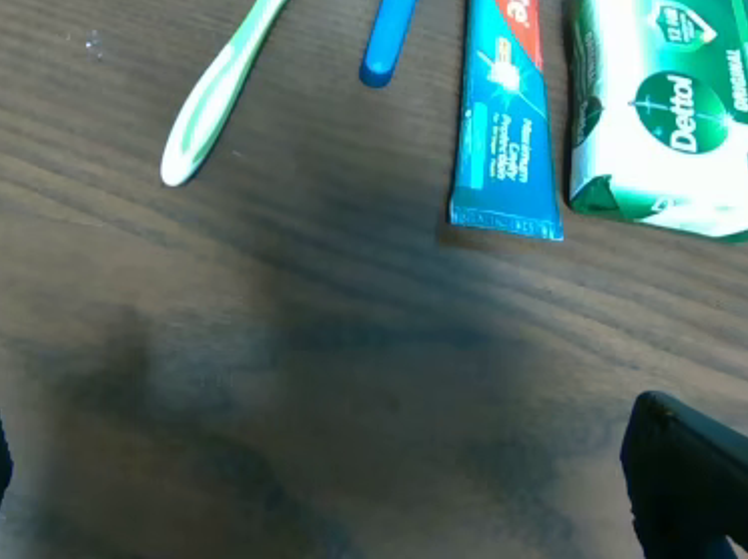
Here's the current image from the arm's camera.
Prompt: In which direction, right or left, would the toothpaste tube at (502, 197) travel across the frame if it were brought toward the middle?
Response: left

Prompt: From the camera's view, which side of the green soap packet at (676, 147), right or left, is farther from the gripper?
Response: right

Prompt: Which of left or right would make the claim 'the green soap packet at (676, 147) isn't on the gripper's ___' the truth, judging by the camera view?
Response: left

Prompt: Within the frame, could more equal-width items be lined up side by side to the right of the toothpaste tube than to its left?
Response: no

